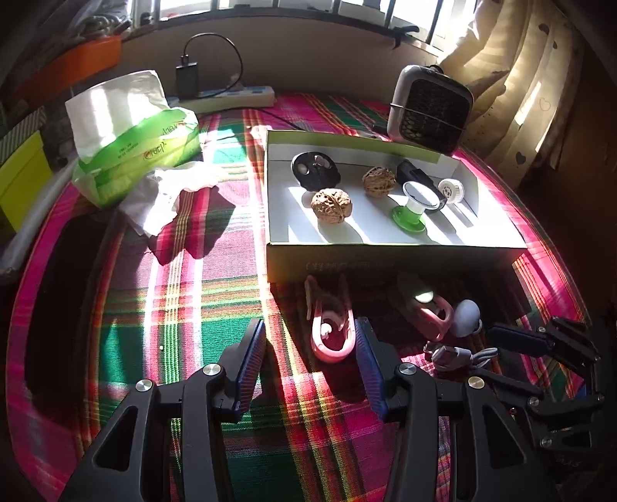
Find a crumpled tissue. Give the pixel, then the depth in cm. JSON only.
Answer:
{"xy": [162, 197], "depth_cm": 15.9}

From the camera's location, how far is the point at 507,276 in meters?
0.182

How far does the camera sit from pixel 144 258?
0.141 m

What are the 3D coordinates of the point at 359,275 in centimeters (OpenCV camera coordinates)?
(3.2, 0.8, 14.8)

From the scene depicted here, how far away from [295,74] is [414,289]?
21.74 inches

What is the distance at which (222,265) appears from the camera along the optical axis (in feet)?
0.485

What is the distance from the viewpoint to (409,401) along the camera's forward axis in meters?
0.061

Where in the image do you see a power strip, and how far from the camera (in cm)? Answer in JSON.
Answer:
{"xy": [231, 96], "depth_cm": 30.9}

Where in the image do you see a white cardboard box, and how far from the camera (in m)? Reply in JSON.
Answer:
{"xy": [385, 258], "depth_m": 0.135}

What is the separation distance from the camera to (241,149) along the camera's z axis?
0.772ft

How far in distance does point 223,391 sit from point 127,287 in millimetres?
112

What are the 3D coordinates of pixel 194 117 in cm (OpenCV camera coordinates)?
(-12.4, -15.7, 20.1)

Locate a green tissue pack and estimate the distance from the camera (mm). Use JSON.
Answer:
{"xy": [135, 146], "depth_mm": 172}

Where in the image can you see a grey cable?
[458, 355]

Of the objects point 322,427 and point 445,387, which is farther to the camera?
point 322,427

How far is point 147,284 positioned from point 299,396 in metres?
0.118

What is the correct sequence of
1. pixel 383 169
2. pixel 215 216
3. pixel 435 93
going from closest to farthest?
pixel 215 216
pixel 383 169
pixel 435 93

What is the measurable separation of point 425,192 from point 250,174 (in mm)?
157

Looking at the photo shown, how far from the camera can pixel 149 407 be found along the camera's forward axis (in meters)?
0.052

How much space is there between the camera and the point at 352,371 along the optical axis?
11.9 cm

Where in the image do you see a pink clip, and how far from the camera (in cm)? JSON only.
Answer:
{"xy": [331, 336], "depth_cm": 12.5}

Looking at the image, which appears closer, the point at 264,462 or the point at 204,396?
the point at 204,396

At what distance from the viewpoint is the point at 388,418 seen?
63mm
